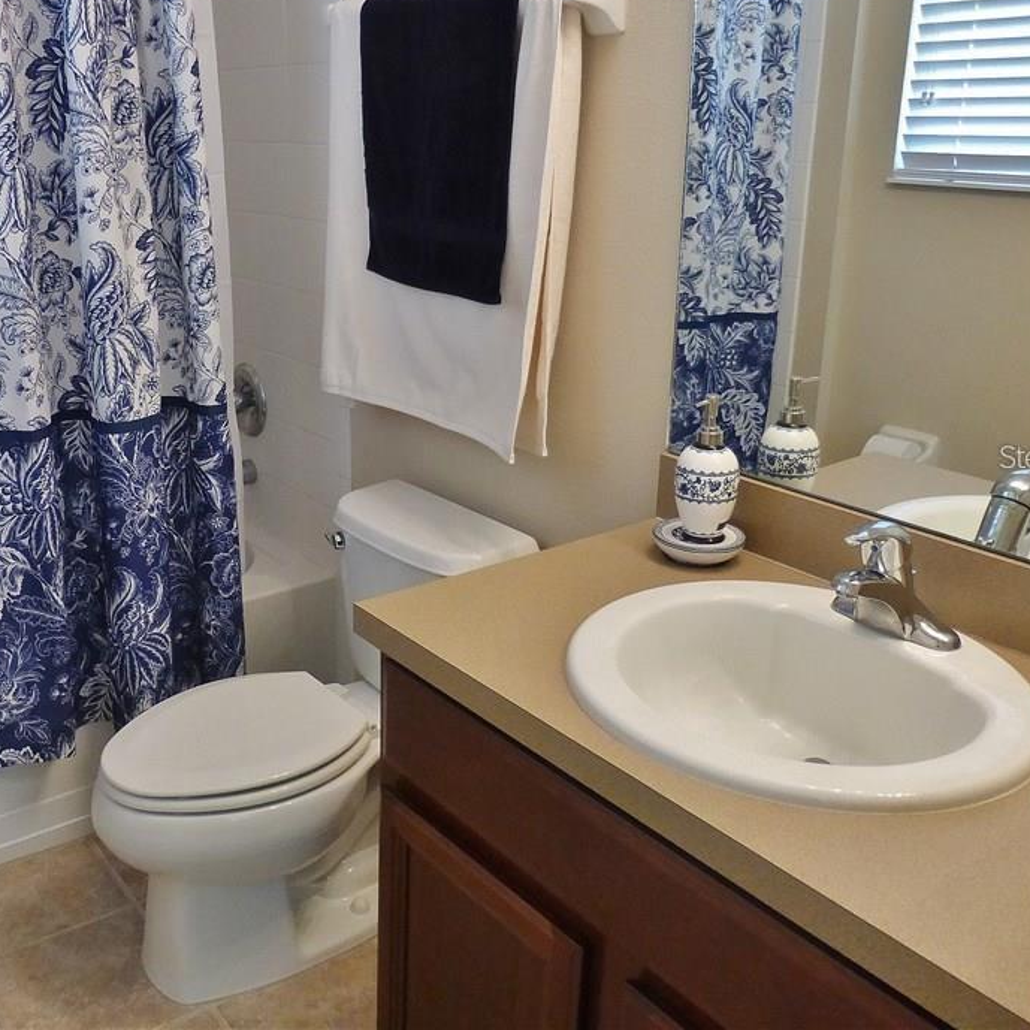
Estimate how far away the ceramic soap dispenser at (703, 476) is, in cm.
146.4
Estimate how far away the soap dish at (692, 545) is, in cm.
150.5
